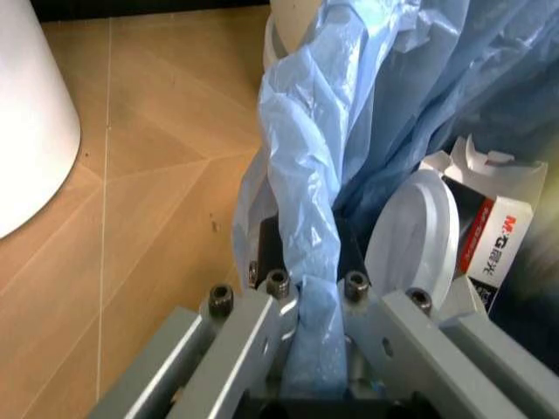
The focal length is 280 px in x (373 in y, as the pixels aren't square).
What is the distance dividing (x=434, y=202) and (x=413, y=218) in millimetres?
12

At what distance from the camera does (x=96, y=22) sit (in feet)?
2.44

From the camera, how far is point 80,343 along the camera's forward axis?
1.350 feet

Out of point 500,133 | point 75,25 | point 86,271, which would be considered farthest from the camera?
point 75,25

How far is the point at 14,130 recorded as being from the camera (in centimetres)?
41.0

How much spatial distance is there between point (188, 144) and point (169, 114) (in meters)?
0.08

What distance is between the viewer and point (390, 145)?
0.17 metres

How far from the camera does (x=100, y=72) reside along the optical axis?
660 millimetres

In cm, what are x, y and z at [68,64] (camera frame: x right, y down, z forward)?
(-49.3, -25.7, 66.1)

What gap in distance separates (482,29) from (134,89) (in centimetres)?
68.2

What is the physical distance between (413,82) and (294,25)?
0.37 m

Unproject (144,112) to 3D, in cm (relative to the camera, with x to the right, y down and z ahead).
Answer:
(-29.3, -16.1, 62.2)

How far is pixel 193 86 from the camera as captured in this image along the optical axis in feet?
2.21

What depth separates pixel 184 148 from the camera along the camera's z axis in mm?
588

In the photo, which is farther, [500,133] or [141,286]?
[141,286]

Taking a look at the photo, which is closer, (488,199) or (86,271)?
(488,199)

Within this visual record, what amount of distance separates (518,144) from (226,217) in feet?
1.43

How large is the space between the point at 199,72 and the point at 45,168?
1.197ft

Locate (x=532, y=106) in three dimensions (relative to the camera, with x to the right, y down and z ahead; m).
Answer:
(0.144, -0.043, 0.158)

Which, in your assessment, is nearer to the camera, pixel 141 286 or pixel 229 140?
pixel 141 286

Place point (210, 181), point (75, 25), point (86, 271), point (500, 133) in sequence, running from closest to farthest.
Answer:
point (500, 133) < point (86, 271) < point (210, 181) < point (75, 25)

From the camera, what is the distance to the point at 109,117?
604 mm

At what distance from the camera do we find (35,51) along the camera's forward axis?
43.1 centimetres
